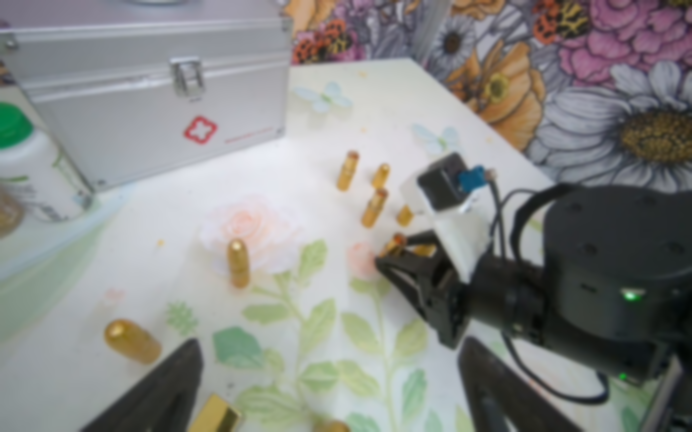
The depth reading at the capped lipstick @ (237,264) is 24 centimeters.
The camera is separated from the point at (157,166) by 32 centimeters.
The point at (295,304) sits 28 centimeters from the camera.
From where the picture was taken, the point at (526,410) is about 7 centimeters away.
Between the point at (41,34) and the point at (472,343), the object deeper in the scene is the point at (41,34).
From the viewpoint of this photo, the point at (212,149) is 35 centimeters away.
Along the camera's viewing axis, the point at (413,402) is 26 centimeters out.
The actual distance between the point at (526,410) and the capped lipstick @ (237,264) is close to 22 centimeters.
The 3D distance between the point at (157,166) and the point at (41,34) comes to 15 centimeters.
